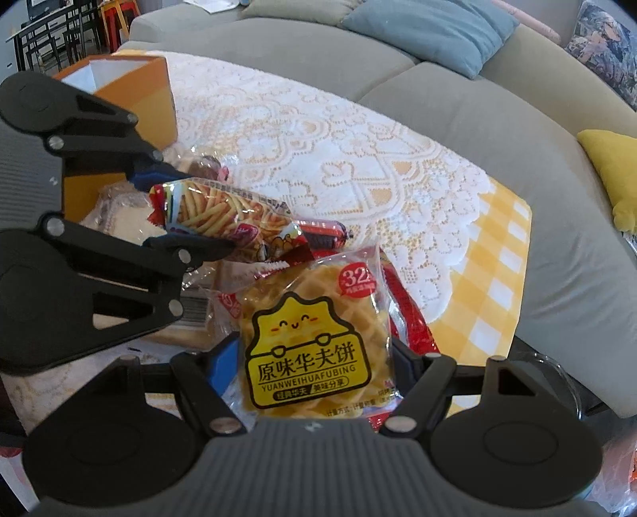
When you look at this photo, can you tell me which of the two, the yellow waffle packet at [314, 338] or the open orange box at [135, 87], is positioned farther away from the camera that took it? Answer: The open orange box.
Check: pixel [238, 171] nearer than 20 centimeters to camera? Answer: No.
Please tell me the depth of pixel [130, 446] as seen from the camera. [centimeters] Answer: 4.3 centimeters.
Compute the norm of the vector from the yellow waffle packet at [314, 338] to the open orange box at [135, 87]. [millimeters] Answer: 294 millimeters.
